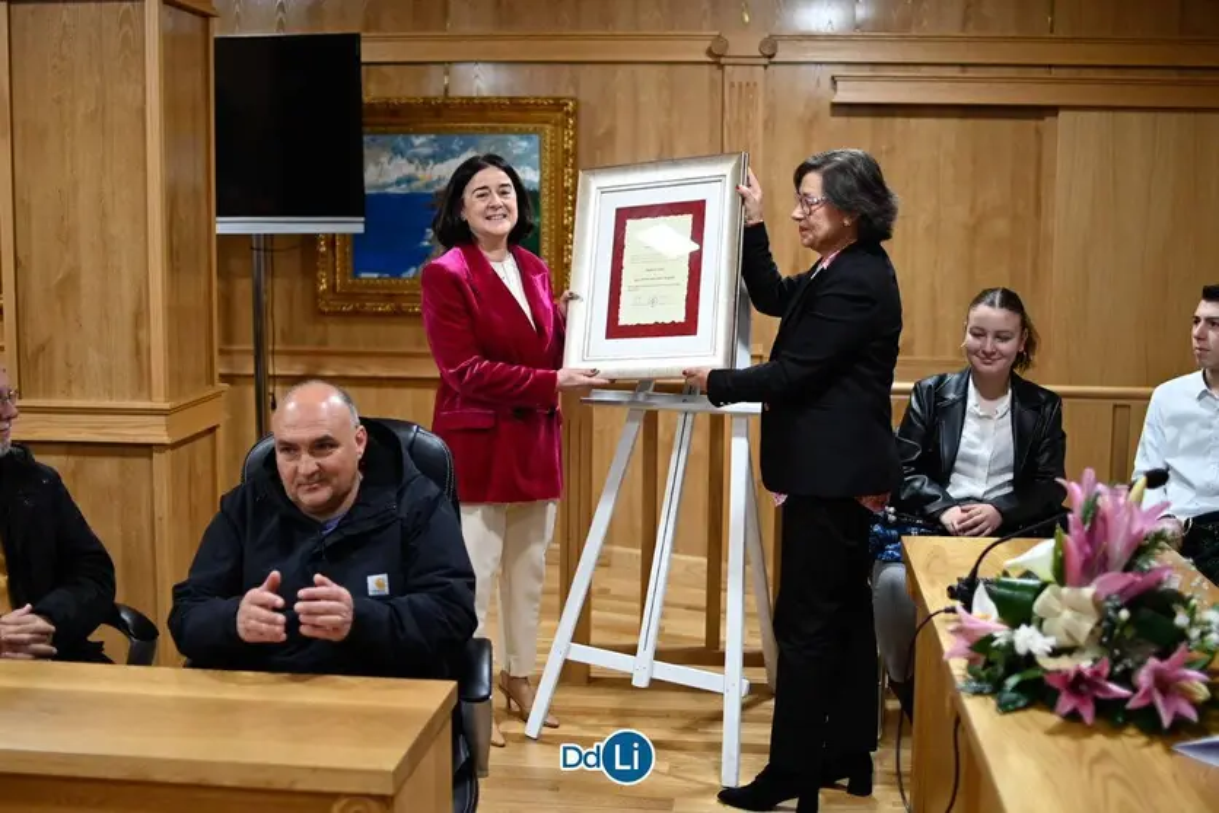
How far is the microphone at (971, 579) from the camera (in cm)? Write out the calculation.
Edges: (948, 596), (1160, 467)
Actual span parallel to the image plane ≈ 38.2 cm
Span in the image = sqrt((1160 - 948)^2 + (596 - 467)^2) = 248 px
Focal length ≈ 1390 px
Depth = focal length * actual span / span in the image = 1390 * 38.2 / 248 = 214.1 cm
